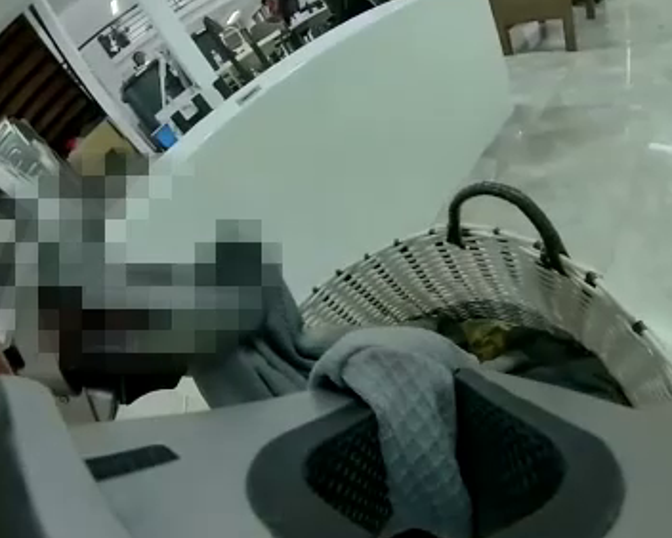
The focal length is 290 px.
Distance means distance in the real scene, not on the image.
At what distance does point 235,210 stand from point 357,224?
27.5 cm

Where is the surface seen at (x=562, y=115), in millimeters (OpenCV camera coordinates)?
(781, -557, 730)

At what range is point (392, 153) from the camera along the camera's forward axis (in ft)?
2.182

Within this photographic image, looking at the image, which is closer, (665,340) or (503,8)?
(665,340)

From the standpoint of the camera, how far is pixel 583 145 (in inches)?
24.19

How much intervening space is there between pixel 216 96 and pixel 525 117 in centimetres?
121.4

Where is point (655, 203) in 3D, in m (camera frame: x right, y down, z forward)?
(0.743, -0.139, 0.400)

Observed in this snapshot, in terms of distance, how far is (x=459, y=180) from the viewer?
0.835m

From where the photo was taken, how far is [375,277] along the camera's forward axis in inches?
13.92

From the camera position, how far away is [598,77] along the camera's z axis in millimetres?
708

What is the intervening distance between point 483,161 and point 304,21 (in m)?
3.227

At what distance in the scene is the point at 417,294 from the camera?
361 millimetres

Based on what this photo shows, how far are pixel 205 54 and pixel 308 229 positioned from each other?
3418mm

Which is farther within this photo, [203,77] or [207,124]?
[203,77]

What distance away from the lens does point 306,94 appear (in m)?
0.510

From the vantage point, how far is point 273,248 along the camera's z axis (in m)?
0.553

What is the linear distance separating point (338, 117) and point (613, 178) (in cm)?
73.1

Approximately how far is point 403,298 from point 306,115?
0.394 metres

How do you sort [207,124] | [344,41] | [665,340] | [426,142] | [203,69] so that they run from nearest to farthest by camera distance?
[665,340] → [344,41] → [426,142] → [207,124] → [203,69]

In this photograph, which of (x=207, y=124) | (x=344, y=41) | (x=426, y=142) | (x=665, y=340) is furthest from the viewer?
(x=207, y=124)

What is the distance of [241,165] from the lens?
1.640 ft

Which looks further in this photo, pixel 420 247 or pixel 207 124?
pixel 207 124

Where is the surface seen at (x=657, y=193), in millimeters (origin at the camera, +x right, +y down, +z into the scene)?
(767, -167, 402)
